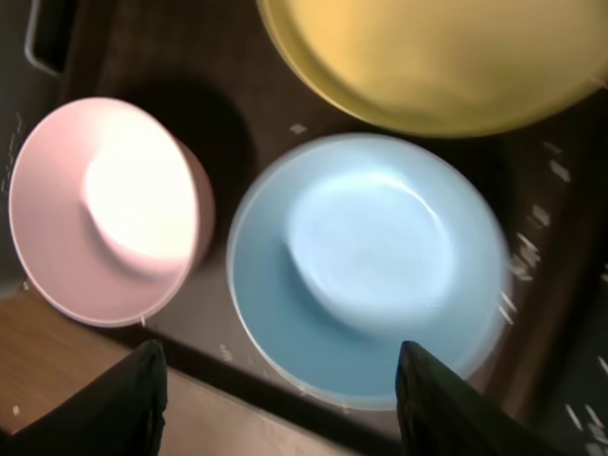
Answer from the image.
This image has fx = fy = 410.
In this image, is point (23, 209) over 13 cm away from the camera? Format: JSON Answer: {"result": true}
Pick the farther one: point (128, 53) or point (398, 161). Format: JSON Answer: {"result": "point (128, 53)"}
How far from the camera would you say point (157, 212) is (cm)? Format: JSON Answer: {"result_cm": 25.1}
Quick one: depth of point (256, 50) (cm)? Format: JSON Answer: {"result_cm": 23.1}
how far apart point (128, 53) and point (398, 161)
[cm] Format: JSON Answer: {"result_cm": 17.9}
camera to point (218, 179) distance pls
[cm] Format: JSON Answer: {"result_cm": 24.3}
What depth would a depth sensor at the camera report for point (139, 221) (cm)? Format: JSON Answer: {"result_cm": 25.5}
